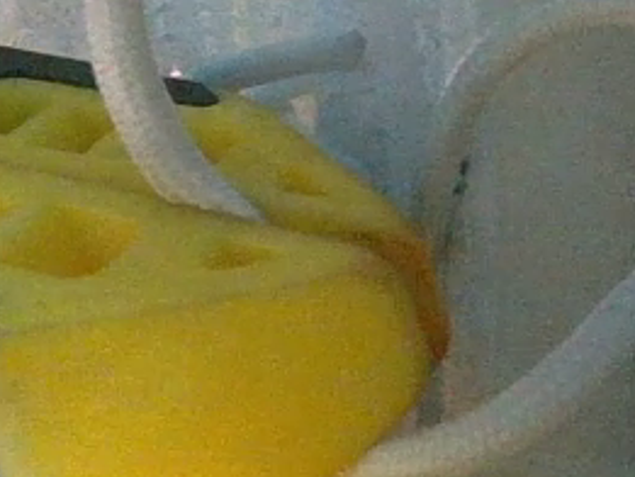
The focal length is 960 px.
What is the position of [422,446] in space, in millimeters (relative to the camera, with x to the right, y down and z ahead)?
(10, 19, 88)

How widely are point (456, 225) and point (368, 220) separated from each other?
0.025m

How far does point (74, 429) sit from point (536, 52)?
0.067 metres

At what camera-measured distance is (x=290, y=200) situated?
0.092 m

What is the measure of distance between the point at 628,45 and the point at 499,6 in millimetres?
17

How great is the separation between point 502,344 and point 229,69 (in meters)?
0.056

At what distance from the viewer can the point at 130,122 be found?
0.088 m

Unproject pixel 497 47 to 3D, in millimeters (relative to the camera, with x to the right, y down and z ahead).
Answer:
(21, -22, 110)

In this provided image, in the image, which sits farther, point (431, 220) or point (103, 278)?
point (431, 220)

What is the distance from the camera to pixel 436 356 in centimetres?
9.1

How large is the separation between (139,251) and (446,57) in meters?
0.048

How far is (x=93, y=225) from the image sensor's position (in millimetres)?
88

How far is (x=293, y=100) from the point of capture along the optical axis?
14.7cm

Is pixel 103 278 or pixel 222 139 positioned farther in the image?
pixel 222 139

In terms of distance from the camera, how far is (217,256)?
0.085 m

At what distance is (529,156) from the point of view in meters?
0.110

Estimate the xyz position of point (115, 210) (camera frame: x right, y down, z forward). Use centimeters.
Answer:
(-1.9, -0.3, 8.8)

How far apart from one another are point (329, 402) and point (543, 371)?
23 mm

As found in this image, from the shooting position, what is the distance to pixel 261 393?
0.081m

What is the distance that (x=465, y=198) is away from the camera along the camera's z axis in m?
0.111
